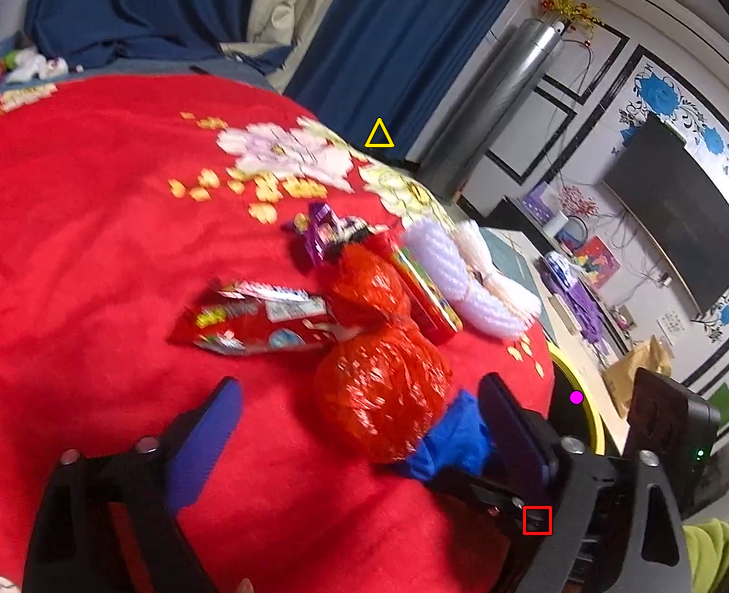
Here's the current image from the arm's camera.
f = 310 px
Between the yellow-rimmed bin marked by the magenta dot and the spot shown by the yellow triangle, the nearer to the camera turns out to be the yellow-rimmed bin marked by the magenta dot.
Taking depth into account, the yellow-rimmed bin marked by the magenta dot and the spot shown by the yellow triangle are 2.088 m apart.
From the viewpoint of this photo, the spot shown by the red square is 0.103 m away.
